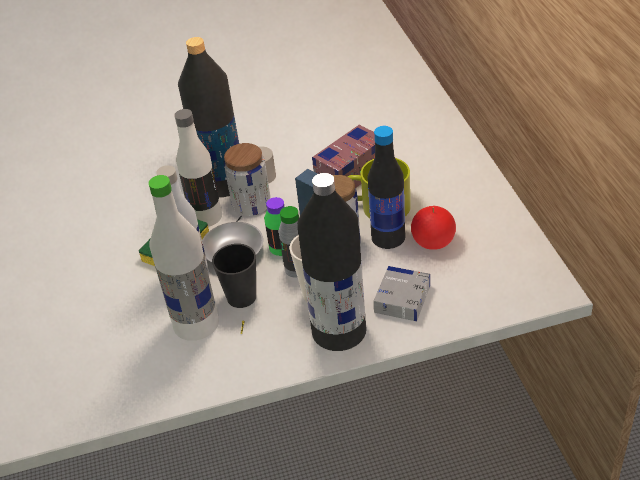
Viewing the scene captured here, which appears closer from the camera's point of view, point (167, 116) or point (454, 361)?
point (167, 116)

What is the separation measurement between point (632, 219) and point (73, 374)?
0.930 metres

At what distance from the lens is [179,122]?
5.074ft

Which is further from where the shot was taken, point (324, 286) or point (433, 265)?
point (433, 265)

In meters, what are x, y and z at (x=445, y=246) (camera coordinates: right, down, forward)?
(0.215, 0.011, 1.578)

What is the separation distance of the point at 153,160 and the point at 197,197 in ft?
0.835

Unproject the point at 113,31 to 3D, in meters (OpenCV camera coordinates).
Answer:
(-0.502, -0.507, 2.242)

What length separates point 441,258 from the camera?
1576mm

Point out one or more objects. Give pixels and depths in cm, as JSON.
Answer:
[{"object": "bottle", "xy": [386, 193], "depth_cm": 151.9}, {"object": "box", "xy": [402, 293], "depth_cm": 148.5}]

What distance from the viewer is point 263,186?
5.460 ft

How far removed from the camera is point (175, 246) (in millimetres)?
1355

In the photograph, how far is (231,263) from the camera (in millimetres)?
1531

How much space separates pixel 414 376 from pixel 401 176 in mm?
892

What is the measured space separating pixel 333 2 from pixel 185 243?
1095mm

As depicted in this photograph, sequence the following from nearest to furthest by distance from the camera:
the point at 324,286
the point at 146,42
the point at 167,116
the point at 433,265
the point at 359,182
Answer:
the point at 324,286 < the point at 433,265 < the point at 359,182 < the point at 167,116 < the point at 146,42

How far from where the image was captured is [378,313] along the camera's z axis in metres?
1.495

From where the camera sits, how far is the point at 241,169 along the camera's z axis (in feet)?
5.318

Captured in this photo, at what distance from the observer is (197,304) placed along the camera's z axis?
1.436 meters
